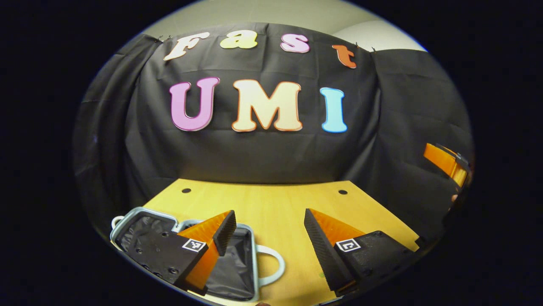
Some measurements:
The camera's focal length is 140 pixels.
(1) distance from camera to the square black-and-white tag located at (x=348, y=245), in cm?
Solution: 5.8 cm
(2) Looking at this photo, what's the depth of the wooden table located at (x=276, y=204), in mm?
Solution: 554 mm
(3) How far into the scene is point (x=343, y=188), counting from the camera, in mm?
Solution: 669 mm
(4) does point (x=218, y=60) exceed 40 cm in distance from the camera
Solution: yes
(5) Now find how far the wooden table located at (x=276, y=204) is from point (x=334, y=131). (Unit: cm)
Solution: 51.6 cm
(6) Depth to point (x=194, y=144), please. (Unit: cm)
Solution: 66.7 cm
